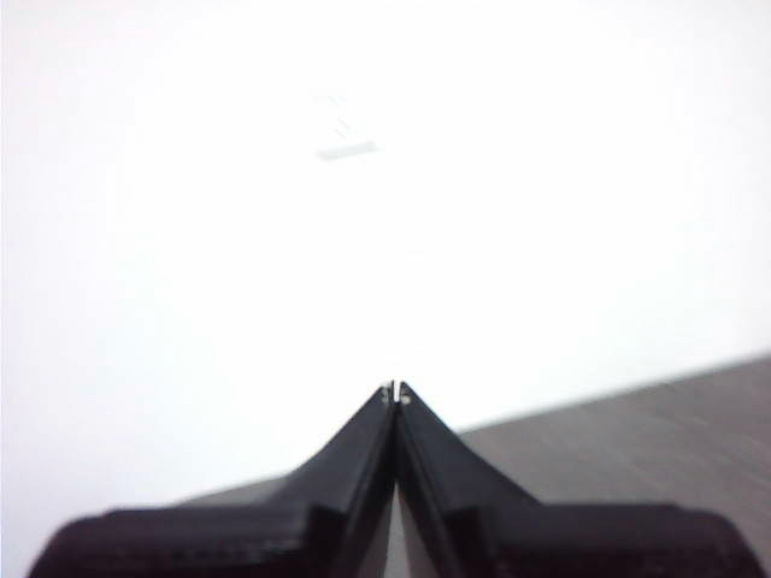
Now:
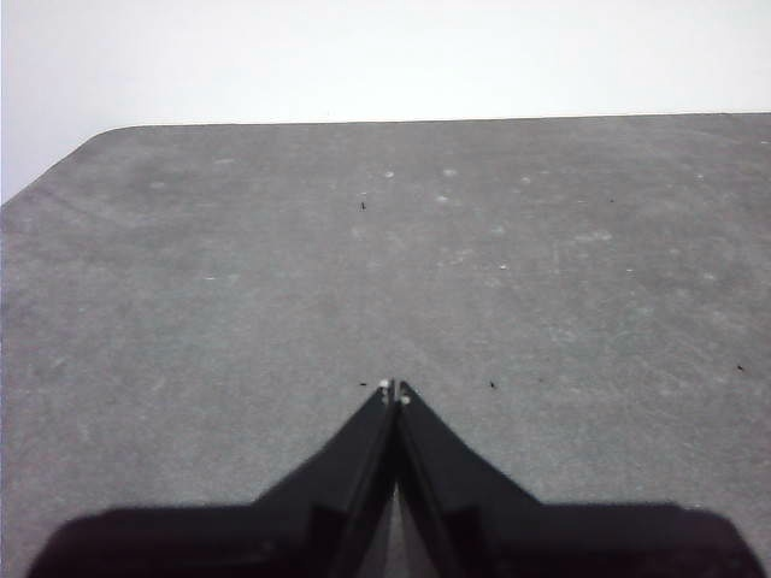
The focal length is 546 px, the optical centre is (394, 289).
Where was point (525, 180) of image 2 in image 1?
hidden
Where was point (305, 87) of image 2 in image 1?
[306, 430]
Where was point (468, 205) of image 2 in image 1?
hidden
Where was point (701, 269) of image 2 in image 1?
out of view
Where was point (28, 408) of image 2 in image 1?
out of view
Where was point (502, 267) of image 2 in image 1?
out of view
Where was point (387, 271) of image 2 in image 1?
out of view
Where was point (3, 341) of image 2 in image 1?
out of view
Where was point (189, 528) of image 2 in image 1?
on the gripper
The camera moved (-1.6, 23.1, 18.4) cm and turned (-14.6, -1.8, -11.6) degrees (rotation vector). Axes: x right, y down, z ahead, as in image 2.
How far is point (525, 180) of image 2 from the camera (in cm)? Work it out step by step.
Match in image 1: hidden, so can't triangulate
Estimated depth ~ 56.9 cm
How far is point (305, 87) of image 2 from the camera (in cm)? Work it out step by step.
Match in image 1: (306, 430)
Lens distortion: small
With the camera's turn undone = (306, 430) rotated by (14.6, 1.8, 11.6) degrees = (314, 270)
Parallax in y = 270 - 87 = 183 px
Pixels from centre = 270 - 289 = -19 px
Depth = (focal length * move down - pixels from centre * move ahead) / parallax = (546 * 23.1 - (-19) * 18.4) / 183 = (12612.6 - (-349.6)) / 183 = 12962.2 / 183 = 70.8 cm
